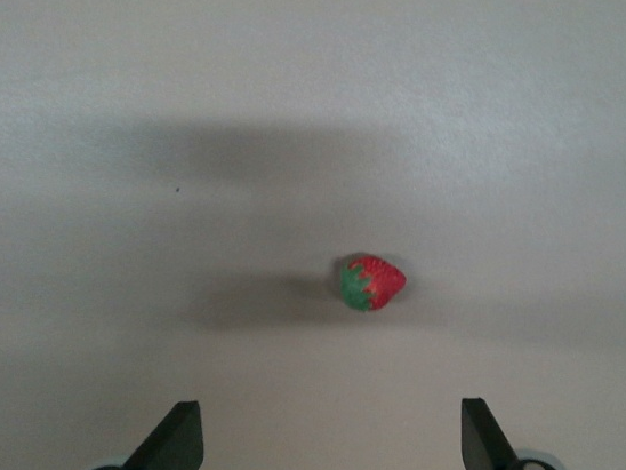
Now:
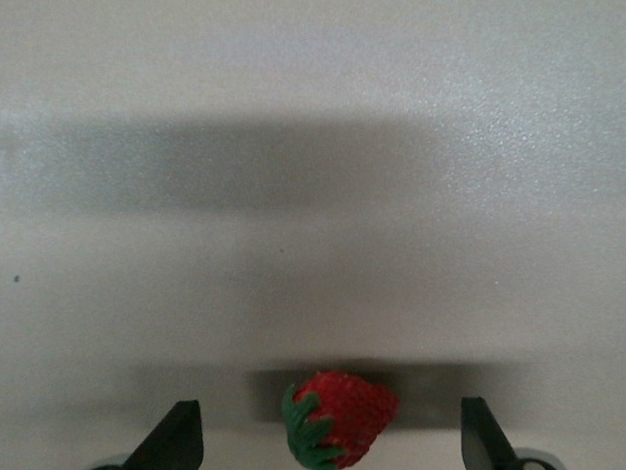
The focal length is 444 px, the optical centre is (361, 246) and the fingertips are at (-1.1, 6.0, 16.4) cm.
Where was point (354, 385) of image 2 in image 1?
[383, 266]
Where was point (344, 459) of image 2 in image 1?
[376, 301]
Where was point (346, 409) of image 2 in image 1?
[379, 276]
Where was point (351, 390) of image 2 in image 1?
[382, 267]
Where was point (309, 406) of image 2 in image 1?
[358, 271]
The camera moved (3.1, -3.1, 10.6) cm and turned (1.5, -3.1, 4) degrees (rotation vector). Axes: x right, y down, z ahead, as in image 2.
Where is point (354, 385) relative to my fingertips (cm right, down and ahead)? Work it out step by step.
Same point in image 1: (383, 266)
Lens distortion: small
Corrected for the turn = (383, 266) rotated by (-1.5, 3.1, -4) degrees = (409, 275)
Parallax in y = 275 - 385 = -110 px
Pixels from centre = 275 - 246 = 29 px
Depth = (focal length * move down - pixels from centre * move ahead) / parallax = (444 * (-3.1) - 29 * 10.6) / (-110) = (-1376.4 - 307.4) / (-110) = -1683.8 / (-110) = 15.3 cm
Right of the camera = (x - centre x) * depth / focal length = (354 - 361) * 15.3 / 444 = -0.2 cm
Down from the camera = (y - centre y) * depth / focal length = (385 - 246) * 15.3 / 444 = 4.8 cm
Offset = (right, down, depth) - fingertips = (-0.2, 4.8, 15.3) - (-1.1, 6.0, 16.4) = (0.9, -1.2, -1.1) cm
Between the fingers? maybe
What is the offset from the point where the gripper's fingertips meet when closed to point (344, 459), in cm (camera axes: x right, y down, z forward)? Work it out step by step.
Same point in image 1: (376, 301)
Lens distortion: small
Corrected for the turn = (376, 301) rotated by (-1.5, 3.1, -4) degrees = (404, 311)
Parallax in y = 311 - 459 = -148 px
Pixels from centre = 311 - 246 = 65 px
Depth = (focal length * move down - pixels from centre * move ahead) / parallax = (444 * (-3.1) - 65 * 10.6) / (-148) = (-1376.4 - 689) / (-148) = -2065.4 / (-148) = 14.0 cm
Right of the camera = (x - centre x) * depth / focal length = (344 - 361) * 14.0 / 444 = -0.5 cm
Down from the camera = (y - centre y) * depth / focal length = (459 - 246) * 14.0 / 444 = 6.7 cm
Offset = (right, down, depth) - fingertips = (-0.5, 6.7, 14.0) - (-1.1, 6.0, 16.4) = (0.6, 0.7, -2.4) cm
Between the fingers? yes
